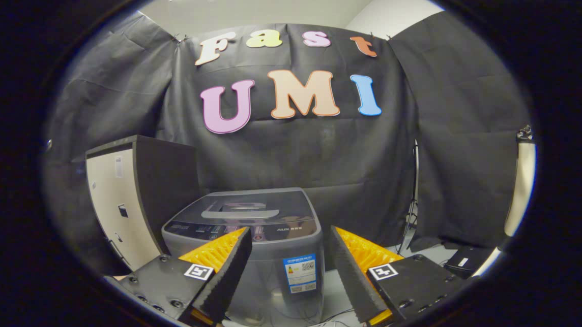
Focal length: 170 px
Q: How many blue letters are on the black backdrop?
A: There is one blue letter.
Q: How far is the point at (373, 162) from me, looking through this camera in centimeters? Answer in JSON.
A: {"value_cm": 74.7}
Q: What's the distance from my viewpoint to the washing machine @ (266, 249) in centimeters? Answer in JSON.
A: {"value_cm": 25.5}
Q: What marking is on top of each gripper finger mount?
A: A black and white square fiducial tag
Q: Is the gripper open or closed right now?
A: Open
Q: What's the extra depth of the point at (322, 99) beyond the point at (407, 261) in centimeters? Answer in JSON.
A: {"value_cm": 67.9}
